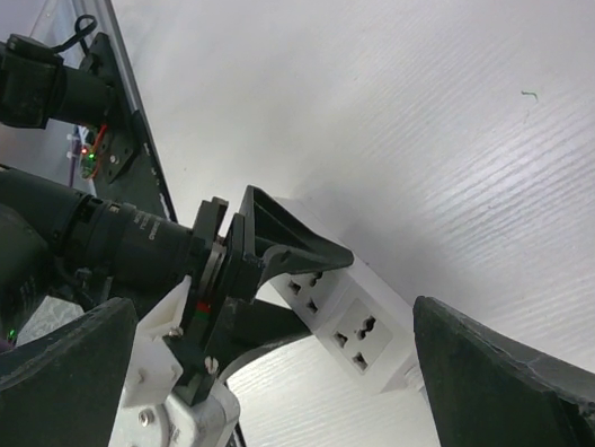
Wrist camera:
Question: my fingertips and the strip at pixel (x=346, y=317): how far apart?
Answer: 16.0 cm

